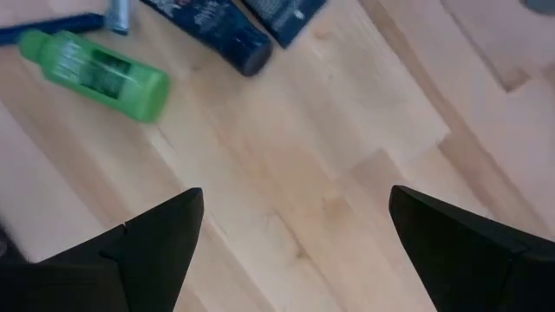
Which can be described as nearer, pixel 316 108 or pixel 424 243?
pixel 424 243

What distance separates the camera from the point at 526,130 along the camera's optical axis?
189 millimetres

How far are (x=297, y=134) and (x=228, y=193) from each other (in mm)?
66

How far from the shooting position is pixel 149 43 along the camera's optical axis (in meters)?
0.204

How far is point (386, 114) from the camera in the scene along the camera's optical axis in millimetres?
195

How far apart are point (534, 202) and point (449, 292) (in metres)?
0.173

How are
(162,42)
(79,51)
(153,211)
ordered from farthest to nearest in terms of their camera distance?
(162,42) > (79,51) > (153,211)

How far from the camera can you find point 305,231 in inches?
8.08

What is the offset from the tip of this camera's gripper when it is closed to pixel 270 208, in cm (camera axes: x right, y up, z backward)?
(-1.5, -2.0, -9.7)

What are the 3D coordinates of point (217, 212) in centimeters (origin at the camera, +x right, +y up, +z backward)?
(-4.4, -4.3, -20.9)

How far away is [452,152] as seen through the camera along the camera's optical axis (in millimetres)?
194

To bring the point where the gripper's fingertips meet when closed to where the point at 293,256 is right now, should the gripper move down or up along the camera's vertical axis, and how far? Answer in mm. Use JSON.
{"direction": "down", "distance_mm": 56}

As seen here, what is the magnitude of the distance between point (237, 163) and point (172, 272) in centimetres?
12.7

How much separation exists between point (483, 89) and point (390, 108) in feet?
0.206

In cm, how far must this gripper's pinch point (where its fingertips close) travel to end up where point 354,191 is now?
10.2

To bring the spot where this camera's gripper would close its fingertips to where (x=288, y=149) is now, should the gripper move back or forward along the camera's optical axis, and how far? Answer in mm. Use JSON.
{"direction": "forward", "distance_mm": 93}

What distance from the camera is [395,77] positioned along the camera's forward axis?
0.634 feet

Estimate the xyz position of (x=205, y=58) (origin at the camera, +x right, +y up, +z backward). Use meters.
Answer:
(-0.051, 0.069, -0.202)

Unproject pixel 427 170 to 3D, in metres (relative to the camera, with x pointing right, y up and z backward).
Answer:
(0.105, -0.011, -0.196)

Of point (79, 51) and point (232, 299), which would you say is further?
point (232, 299)

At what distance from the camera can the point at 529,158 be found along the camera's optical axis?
19.0 centimetres

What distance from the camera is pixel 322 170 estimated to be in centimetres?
20.1

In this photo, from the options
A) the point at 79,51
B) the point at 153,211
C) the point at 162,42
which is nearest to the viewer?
the point at 153,211

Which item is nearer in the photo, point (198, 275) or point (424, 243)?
point (424, 243)

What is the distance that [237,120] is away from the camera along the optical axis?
0.667 feet

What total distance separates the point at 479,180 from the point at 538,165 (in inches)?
1.56

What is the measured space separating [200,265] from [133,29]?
181mm
